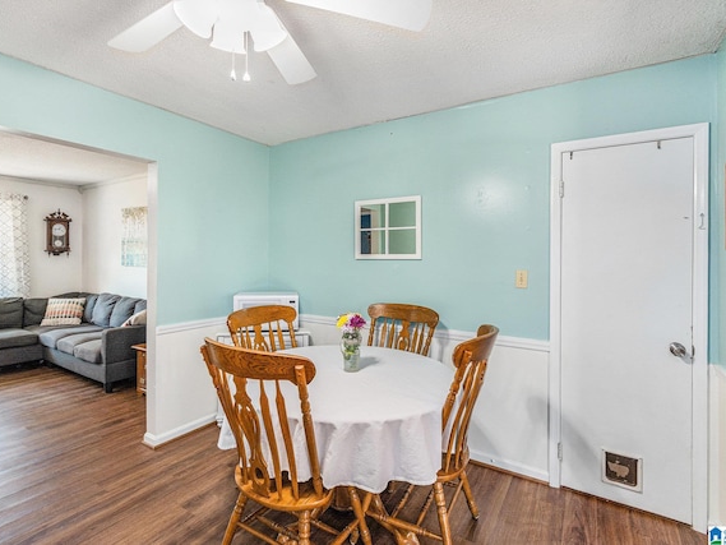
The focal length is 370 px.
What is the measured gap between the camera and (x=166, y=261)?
8.87 feet

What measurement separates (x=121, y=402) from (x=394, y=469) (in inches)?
126

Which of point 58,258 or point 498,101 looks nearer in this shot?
point 498,101

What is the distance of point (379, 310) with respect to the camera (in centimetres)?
270

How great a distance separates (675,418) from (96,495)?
124 inches

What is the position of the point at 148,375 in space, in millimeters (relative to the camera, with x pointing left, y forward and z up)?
(1585, 2701, -762)

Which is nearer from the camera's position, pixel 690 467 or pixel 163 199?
pixel 690 467

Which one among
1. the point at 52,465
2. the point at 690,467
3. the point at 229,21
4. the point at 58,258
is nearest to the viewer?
the point at 229,21

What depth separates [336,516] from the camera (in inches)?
75.7

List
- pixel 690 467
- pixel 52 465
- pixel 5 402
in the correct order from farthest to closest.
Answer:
1. pixel 5 402
2. pixel 52 465
3. pixel 690 467

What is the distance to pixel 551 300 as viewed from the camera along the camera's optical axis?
2.30m

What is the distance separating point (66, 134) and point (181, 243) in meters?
0.96

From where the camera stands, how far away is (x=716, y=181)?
1.90m

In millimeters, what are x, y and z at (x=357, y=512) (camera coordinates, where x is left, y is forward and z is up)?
(23, 1480, -947)

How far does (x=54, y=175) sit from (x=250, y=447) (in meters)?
5.51

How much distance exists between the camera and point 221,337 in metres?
2.97

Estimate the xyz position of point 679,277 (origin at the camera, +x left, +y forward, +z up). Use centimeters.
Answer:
(-162, 199, -3)

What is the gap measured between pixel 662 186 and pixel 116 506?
11.0ft

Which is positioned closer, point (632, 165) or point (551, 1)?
point (551, 1)

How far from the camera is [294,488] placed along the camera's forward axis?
4.29 feet

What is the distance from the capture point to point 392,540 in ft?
5.83

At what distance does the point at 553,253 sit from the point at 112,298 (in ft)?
16.9

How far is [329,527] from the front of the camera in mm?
1674
